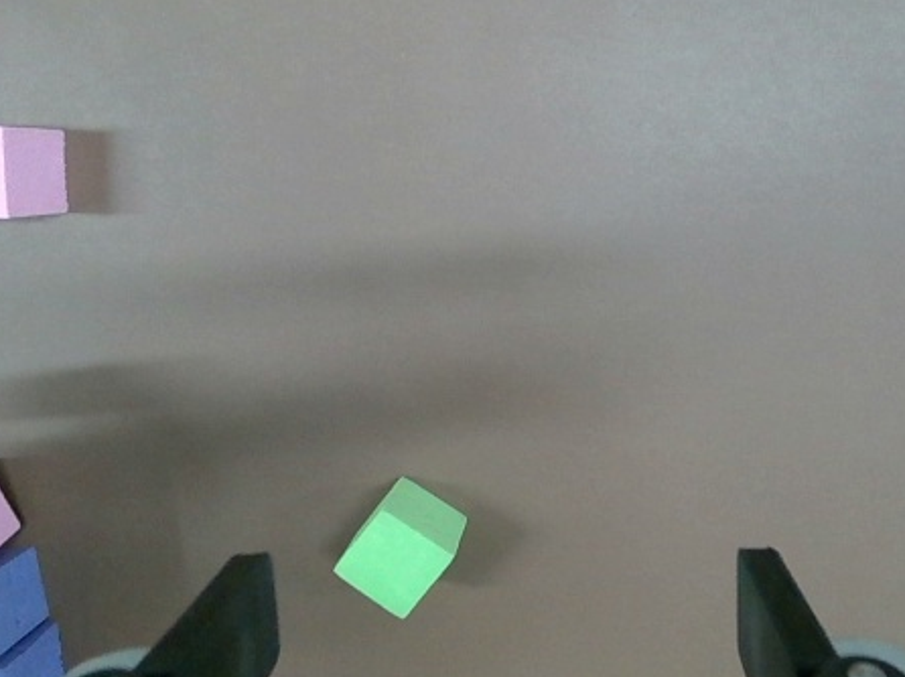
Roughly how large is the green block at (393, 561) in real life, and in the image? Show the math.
Real span ≈ 7.9 cm
Edge pixels: (368, 597), (437, 499)
Span in pixels = √((437 − 368)² + (597 − 499)²) = 120 px
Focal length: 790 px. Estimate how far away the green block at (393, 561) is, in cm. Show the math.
Distance from the camera = focal length × real span ÷ span in pixels = 790 × 7.9 ÷ 120 = 52.0 cm
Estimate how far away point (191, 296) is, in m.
0.567
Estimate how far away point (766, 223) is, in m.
0.544
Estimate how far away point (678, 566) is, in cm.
58.3
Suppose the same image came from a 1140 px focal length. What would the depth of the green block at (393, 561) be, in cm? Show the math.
Distance from the camera = focal length × real span ÷ span in pixels = 1140 × 7.9 ÷ 120 = 75.0 cm
